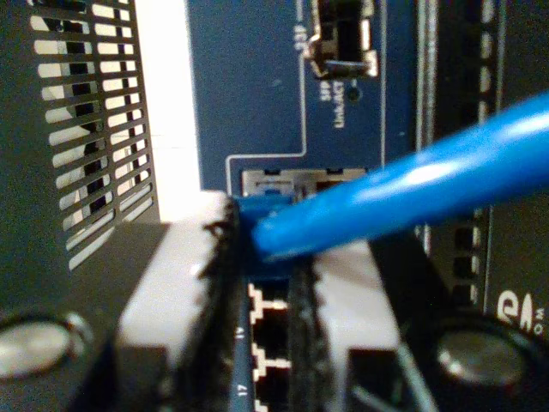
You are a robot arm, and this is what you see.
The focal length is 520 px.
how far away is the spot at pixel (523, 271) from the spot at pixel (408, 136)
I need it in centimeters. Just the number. 3.3
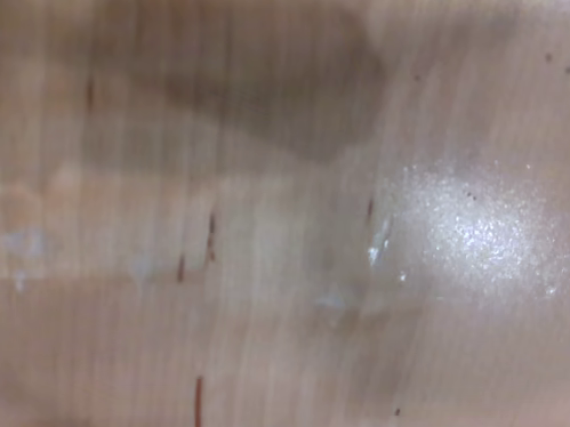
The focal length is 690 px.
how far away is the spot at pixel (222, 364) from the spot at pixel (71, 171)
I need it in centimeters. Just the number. 4.9
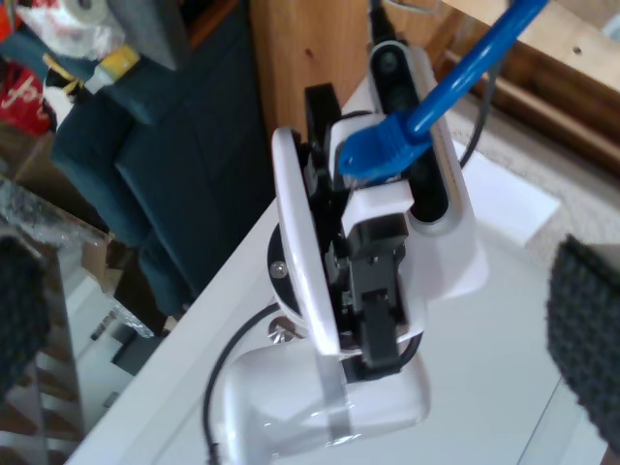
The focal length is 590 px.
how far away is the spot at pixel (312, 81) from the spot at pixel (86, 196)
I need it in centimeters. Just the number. 93.6
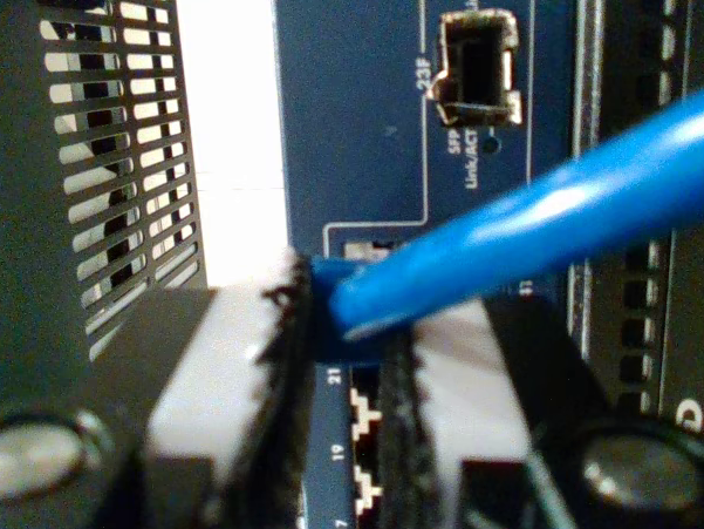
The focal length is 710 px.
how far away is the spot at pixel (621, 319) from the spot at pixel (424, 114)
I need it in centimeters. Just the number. 4.2
